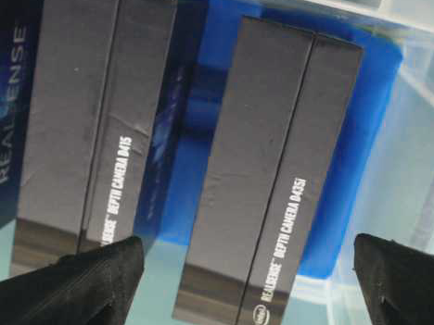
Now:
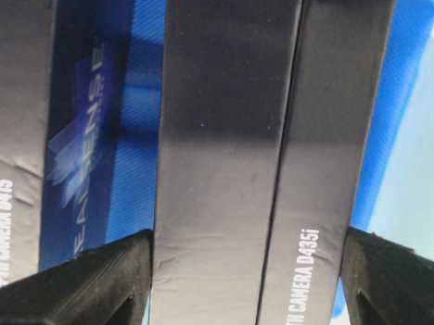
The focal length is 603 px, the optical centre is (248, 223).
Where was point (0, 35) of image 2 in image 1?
[137, 52]
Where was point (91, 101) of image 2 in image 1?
[173, 100]
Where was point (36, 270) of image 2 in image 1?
[137, 198]
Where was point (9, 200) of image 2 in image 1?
[128, 150]
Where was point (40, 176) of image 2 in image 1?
[149, 136]
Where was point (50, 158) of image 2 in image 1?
[154, 127]
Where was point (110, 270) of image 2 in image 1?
on the gripper
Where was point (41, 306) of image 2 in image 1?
on the gripper
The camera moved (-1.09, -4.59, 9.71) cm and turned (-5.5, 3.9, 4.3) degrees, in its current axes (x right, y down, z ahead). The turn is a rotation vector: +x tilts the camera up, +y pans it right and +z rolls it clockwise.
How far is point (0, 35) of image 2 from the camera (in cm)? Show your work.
In image 1: (137, 52)
Lens distortion: small
Without the rotation = (137, 52) rotated by (5.5, -3.9, -4.3) degrees = (74, -5)
Parallax in x = 74 - 0 = 74 px
Pixels from centre = 74 - 248 = -174 px
Depth = (focal length · move right - pixels from centre · move ahead) / parallax = (603 · (-1.09) - (-174) · 9.71) / 74 = (-657.27 - (-1689.54)) / 74 = 1032.27 / 74 = 13.9 cm
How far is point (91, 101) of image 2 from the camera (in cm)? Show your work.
In image 1: (173, 100)
Lens distortion: small
Without the rotation = (173, 100) rotated by (5.5, -3.9, -4.3) degrees = (117, 44)
Parallax in y = 44 - 101 = -57 px
Pixels from centre = 44 - 223 = -179 px
Depth = (focal length · move down - pixels from centre · move ahead) / parallax = (603 · (-4.59) - (-179) · 9.71) / (-57) = (-2767.77 - (-1738.09)) / (-57) = -1029.68 / (-57) = 18.1 cm
